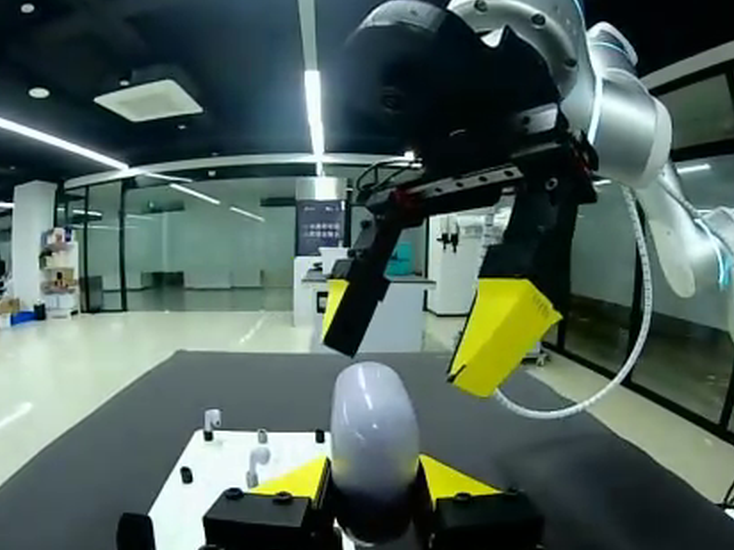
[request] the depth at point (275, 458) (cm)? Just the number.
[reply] 31.9
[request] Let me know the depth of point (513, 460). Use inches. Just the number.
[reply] 12.7
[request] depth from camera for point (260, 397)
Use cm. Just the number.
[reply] 48.8
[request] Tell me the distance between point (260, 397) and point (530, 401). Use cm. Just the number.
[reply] 38.3
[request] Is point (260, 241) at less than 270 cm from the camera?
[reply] No
